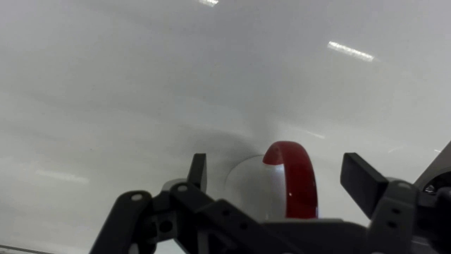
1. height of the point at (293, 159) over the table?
6.3 cm
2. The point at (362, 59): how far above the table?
0.0 cm
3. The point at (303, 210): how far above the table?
9.0 cm
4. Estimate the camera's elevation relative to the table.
17.9 cm
